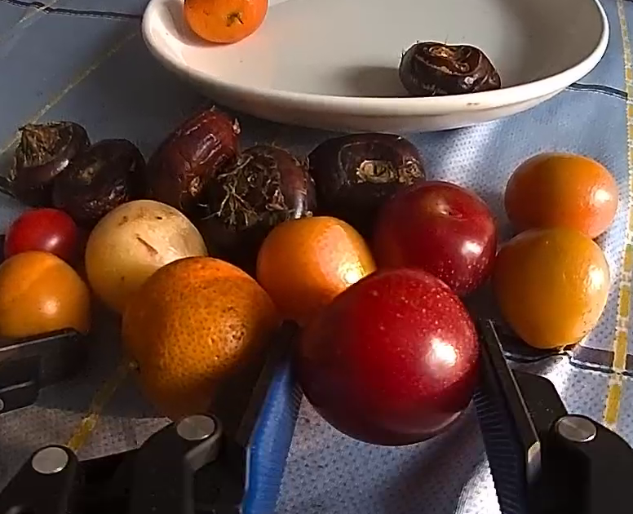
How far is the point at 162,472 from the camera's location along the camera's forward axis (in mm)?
73

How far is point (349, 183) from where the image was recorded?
0.170 m

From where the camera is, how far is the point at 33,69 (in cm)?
29.6

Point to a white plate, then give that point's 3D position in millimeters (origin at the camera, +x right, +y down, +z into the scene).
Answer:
(549, 92), at (89, -63, 172)

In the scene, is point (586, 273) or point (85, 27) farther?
point (85, 27)

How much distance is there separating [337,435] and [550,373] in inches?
2.56

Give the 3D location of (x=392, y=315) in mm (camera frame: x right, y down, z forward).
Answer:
(15, 12, 100)

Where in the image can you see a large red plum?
[390, 355]

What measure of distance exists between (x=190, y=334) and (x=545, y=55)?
8.90 inches

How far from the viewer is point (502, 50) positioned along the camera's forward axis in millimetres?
244

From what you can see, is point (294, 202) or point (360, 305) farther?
point (294, 202)

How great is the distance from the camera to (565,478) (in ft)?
0.227

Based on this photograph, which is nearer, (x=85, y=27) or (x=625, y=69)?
(x=625, y=69)

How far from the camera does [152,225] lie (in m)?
0.152

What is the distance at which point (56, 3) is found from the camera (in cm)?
36.9

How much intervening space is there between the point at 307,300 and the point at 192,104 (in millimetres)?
152

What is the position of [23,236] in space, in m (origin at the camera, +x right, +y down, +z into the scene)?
(-0.110, -0.005, 0.165)

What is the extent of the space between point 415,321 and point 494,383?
21 mm

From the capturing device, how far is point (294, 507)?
12.4 centimetres
